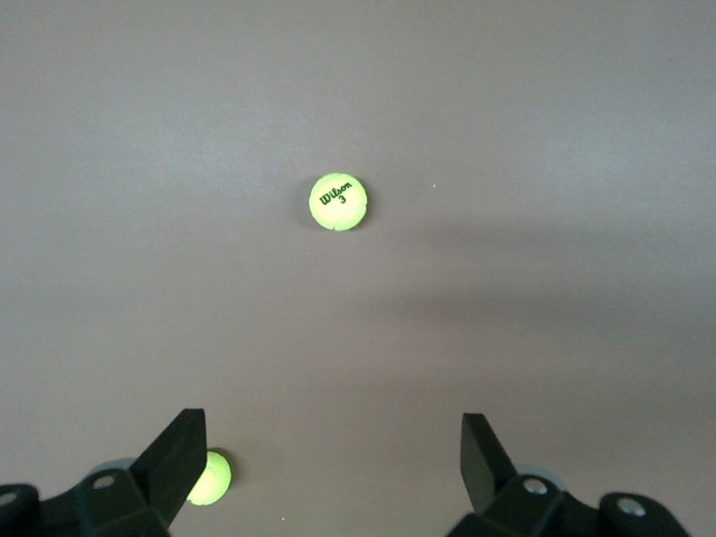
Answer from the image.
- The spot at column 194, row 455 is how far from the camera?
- Close to 0.144 m.
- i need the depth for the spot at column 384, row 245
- That's 0.568 m.
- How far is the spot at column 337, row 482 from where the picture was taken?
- Looks like 0.632 m.
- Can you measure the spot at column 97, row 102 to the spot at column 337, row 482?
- 0.605 m
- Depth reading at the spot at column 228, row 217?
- Approximately 0.562 m.
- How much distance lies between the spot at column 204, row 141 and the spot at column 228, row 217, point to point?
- Close to 0.099 m.
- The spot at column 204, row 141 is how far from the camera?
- That's 0.544 m.
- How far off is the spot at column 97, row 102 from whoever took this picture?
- The depth is 0.535 m.
